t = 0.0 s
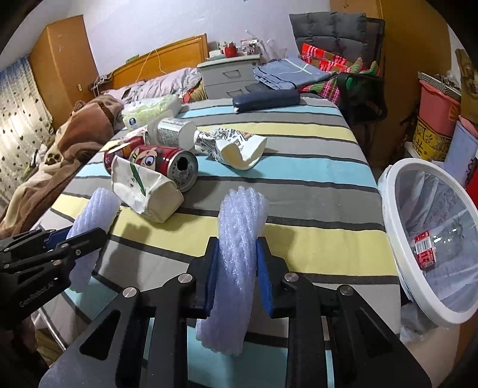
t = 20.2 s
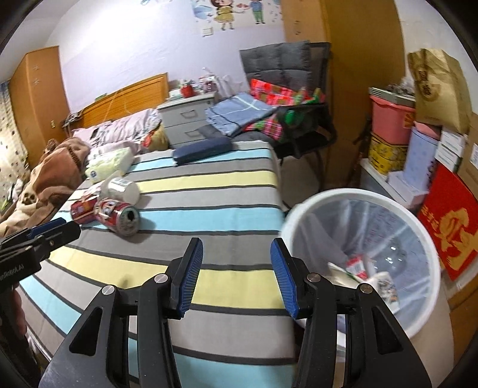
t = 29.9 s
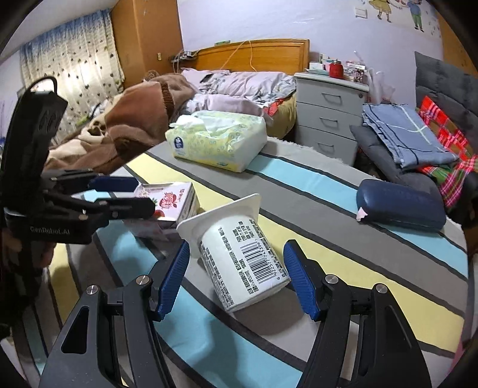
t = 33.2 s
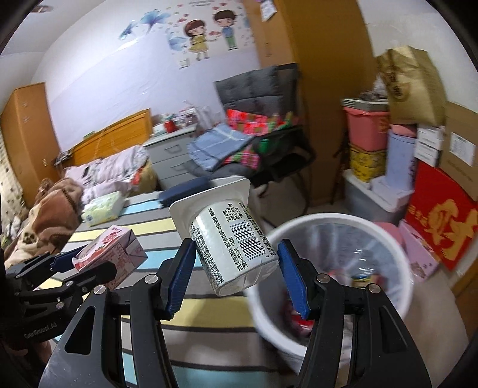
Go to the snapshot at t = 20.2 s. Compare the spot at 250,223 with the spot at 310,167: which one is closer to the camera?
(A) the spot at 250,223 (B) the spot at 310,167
A

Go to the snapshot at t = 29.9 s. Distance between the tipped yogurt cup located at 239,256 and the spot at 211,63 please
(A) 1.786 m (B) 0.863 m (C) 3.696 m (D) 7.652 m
A

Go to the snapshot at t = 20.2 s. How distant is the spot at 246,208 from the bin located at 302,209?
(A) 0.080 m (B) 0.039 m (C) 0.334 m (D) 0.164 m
A

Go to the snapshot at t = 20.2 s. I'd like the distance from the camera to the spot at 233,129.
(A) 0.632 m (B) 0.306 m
A

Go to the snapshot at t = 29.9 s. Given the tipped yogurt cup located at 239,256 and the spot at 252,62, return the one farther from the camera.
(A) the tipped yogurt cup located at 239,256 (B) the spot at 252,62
B

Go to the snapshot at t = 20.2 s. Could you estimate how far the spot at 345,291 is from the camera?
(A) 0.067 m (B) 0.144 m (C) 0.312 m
A

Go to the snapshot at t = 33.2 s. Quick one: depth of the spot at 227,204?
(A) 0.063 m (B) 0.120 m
B

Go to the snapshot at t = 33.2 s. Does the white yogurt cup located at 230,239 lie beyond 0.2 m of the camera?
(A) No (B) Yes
A

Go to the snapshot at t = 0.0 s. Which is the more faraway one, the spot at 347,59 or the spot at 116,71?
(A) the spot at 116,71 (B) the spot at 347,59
A

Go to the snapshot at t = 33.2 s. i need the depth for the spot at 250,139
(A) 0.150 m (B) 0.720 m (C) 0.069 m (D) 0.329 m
B

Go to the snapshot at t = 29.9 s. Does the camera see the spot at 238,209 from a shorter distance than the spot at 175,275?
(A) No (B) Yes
A

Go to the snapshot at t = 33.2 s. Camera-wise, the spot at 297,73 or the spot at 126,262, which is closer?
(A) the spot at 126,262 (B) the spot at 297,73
A

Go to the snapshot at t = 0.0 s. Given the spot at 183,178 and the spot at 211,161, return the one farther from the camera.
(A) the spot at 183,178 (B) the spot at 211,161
B

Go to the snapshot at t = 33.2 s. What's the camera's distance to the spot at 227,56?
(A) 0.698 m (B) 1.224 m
B

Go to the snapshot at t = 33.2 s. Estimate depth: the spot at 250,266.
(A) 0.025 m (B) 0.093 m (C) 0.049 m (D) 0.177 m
B

